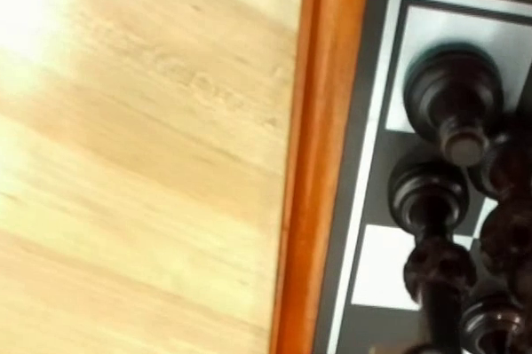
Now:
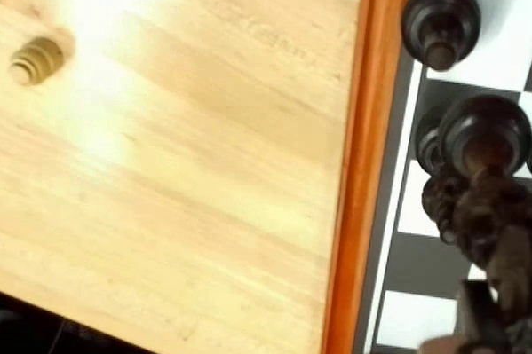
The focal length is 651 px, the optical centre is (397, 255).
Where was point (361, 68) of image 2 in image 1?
[301, 116]
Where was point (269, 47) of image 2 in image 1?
[182, 87]
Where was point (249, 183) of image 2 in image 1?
[165, 246]
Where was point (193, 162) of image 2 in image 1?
[92, 224]
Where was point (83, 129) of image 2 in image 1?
out of view
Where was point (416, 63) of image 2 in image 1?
[372, 112]
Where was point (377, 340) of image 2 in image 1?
out of view
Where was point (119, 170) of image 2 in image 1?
out of view
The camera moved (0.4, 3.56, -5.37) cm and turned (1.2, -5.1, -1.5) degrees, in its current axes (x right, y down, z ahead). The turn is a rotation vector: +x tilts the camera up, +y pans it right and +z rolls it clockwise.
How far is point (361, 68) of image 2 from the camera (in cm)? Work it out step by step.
In image 1: (301, 116)
Lens distortion: small
Corrected for the turn = (301, 116) rotated by (-1.2, 5.1, 1.5) degrees = (363, 130)
Parallax in y = 130 - 68 = 62 px
Pixels from centre = 130 - 255 = -125 px
Depth = (focal length * move down - pixels from centre * move ahead) / parallax = (651 * 3.56 - (-125) * (-5.37)) / 62 = (2317.56 - 671.25) / 62 = 1646.31 / 62 = 26.6 cm
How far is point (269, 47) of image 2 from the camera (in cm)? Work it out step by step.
In image 1: (182, 87)
Lens distortion: small
Corrected for the turn = (182, 87) rotated by (-1.2, 5.1, 1.5) degrees = (250, 101)
Parallax in y = 101 - 47 = 54 px
Pixels from centre = 101 - 255 = -154 px
Depth = (focal length * move down - pixels from centre * move ahead) / parallax = (651 * 3.56 - (-154) * (-5.37)) / 54 = (2317.56 - 826.98) / 54 = 1490.58 / 54 = 27.6 cm
